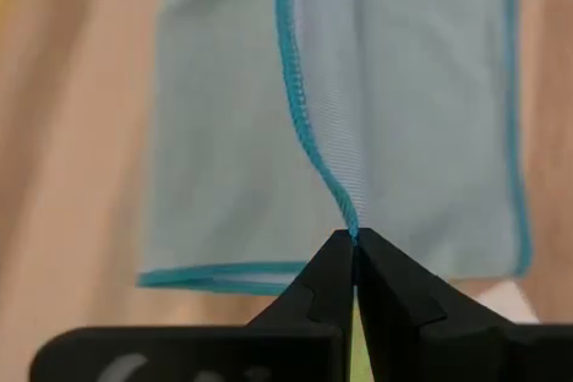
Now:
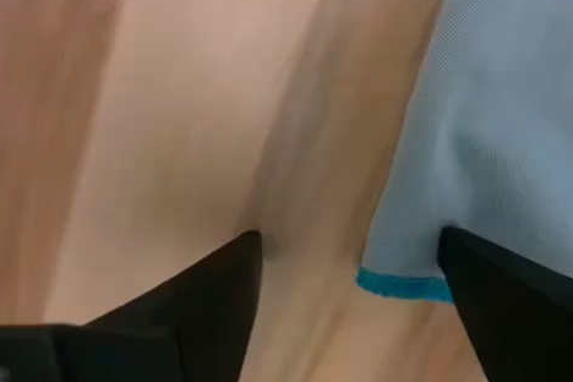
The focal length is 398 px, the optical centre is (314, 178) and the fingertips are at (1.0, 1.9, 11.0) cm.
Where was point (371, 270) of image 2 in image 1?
[156, 271]
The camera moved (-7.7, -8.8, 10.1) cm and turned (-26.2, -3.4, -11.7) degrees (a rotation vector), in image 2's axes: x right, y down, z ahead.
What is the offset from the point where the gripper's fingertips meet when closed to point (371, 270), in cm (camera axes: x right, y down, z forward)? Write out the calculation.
Same point in image 1: (156, 271)
Lens distortion: small
With the camera's turn undone = (156, 271) rotated by (26.2, 3.4, 11.7) degrees = (184, 55)
Disparity in y = 55 - 270 = -215 px
Pixels from centre = 55 - 178 = -123 px
Depth = (focal length × move down - pixels from centre × move ahead) / disparity = (398 × (-8.8) - (-123) × 10.1) / (-215) = (-3502.4 - (-1242.3)) / (-215) = -2260.1 / (-215) = 10.5 cm
Right of the camera = (x - centre x) × depth / focal length = (371 - 314) × 10.5 / 398 = 1.5 cm
Down from the camera = (y - centre y) × depth / focal length = (270 - 178) × 10.5 / 398 = 2.4 cm
From the fingertips = (right, down, depth) - fingertips = (1.5, 2.4, 10.5) - (1.0, 1.9, 11.0) = (0.5, 0.5, -0.5) cm
Between the fingers? yes
